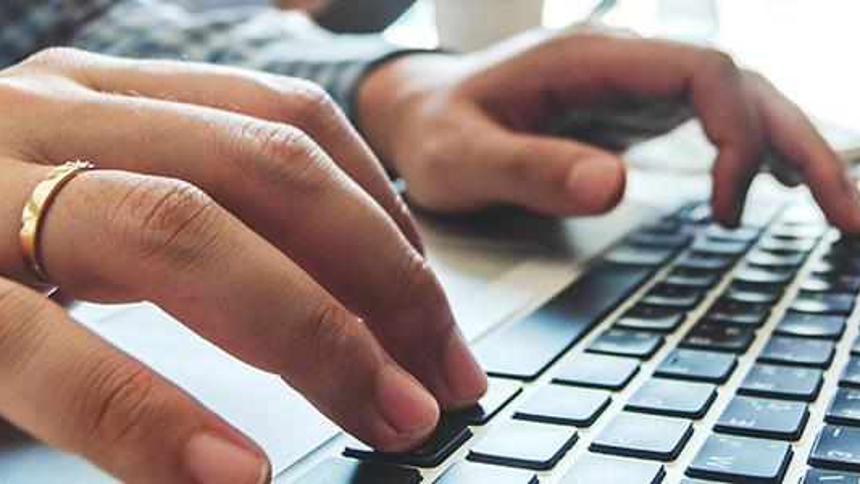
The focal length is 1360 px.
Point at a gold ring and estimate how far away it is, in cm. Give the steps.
Pixel: (42, 212)
Endpoints: (28, 268), (62, 163)
Apparent span = √((62 − 28)² + (268 − 163)²) = 110 px
True span ≈ 2.2 cm
Depth = focal length × true span / apparent span = 1360 × 2.2 / 110 = 27.2 cm
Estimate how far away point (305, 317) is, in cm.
27.3
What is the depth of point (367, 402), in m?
0.268
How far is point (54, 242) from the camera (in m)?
0.275
